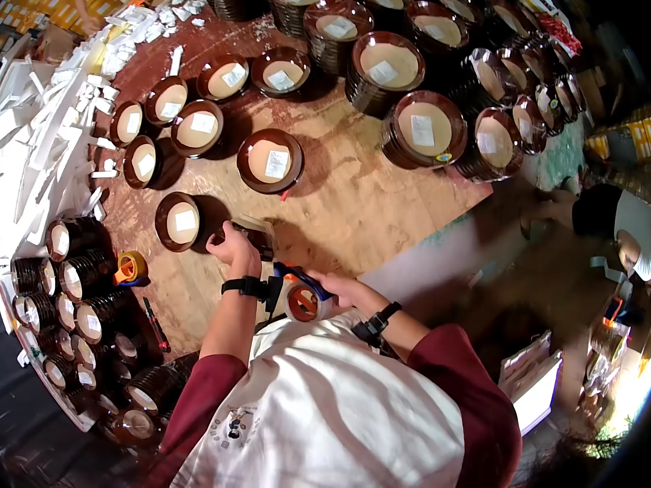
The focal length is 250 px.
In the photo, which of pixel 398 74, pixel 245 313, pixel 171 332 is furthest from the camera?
pixel 171 332

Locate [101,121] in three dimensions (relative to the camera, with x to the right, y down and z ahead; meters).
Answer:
(-0.908, -0.515, 0.621)

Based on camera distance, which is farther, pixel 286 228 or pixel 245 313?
pixel 286 228

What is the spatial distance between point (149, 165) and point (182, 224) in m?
0.24

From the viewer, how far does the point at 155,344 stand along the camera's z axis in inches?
28.75

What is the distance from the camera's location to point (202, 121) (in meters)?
0.59

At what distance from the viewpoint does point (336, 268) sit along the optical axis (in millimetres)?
713

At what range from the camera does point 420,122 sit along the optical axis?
0.49 metres

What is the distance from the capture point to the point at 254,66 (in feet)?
1.77

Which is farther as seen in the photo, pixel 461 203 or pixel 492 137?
pixel 461 203

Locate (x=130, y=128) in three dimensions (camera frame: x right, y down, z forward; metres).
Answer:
(-0.633, -0.387, 0.572)

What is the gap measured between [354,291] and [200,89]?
0.70 metres

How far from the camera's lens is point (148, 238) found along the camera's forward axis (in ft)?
2.27

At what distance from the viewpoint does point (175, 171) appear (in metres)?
0.67

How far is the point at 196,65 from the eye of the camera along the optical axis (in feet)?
2.02

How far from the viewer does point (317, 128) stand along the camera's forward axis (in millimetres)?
669

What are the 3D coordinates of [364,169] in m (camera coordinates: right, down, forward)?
(0.114, -0.210, 0.682)

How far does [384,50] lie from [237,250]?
1.879 ft

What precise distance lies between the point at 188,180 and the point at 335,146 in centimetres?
45.6

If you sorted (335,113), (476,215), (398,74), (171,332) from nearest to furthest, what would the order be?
(398,74)
(335,113)
(171,332)
(476,215)

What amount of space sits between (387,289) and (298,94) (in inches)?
49.78

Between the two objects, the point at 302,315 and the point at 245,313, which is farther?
the point at 302,315

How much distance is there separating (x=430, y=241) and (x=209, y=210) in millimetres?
1344
